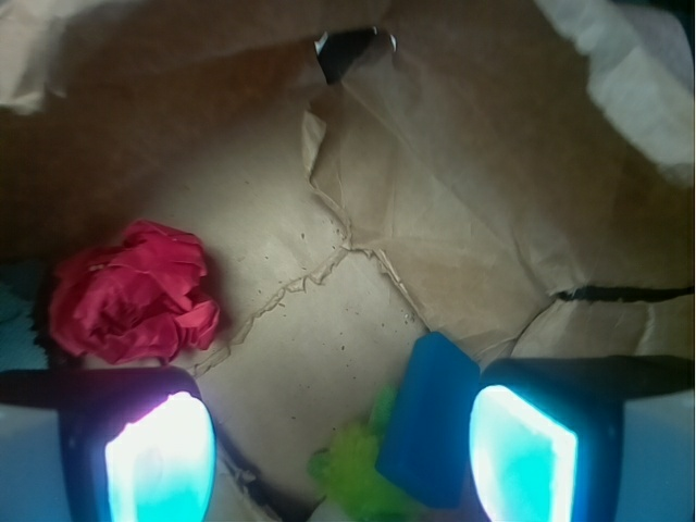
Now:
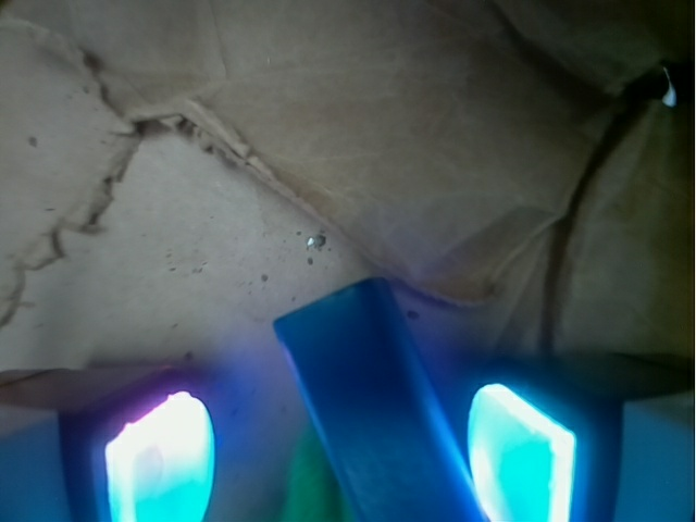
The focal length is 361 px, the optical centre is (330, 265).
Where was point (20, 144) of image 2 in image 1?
[295, 234]
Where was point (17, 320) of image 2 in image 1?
[277, 309]
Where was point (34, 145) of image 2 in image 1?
[302, 237]
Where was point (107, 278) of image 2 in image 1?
[319, 304]
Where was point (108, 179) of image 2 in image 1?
[332, 264]
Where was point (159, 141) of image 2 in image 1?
[356, 255]
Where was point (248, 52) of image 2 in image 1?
[403, 228]
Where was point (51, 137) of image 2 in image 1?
[310, 237]
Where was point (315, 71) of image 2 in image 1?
[429, 245]
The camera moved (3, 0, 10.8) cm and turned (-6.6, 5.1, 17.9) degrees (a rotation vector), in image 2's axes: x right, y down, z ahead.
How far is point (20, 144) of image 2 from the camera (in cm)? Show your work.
In image 1: (295, 234)
Lens distortion: too large to triangulate
Depth: about 7.6 cm
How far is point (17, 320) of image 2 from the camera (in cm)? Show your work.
In image 1: (277, 309)
Lens distortion: too large to triangulate
Depth: about 7.2 cm
